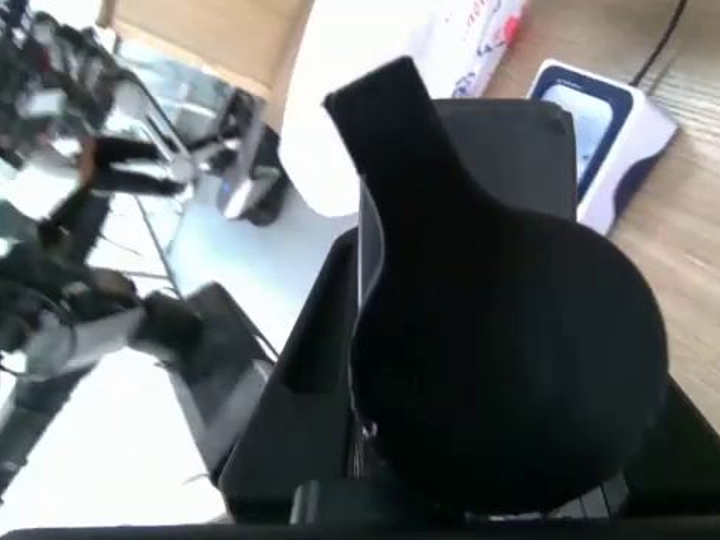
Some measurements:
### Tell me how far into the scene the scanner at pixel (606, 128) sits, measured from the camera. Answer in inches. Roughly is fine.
~13 inches.

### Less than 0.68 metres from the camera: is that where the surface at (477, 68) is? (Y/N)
Y.

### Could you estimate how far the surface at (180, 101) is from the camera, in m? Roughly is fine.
~2.70 metres.

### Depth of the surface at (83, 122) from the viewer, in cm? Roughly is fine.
~152 centimetres.

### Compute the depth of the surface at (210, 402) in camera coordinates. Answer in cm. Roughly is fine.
~64 centimetres.

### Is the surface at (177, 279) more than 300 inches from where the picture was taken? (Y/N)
N.

